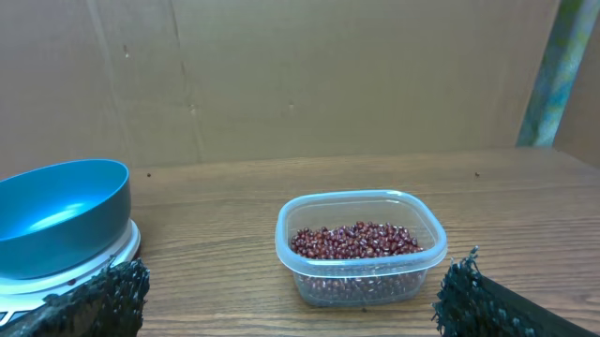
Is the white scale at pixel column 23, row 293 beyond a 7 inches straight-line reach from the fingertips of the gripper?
Yes
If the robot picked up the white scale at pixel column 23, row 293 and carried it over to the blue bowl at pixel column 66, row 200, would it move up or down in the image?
up
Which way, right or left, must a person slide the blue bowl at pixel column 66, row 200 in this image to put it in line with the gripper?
right
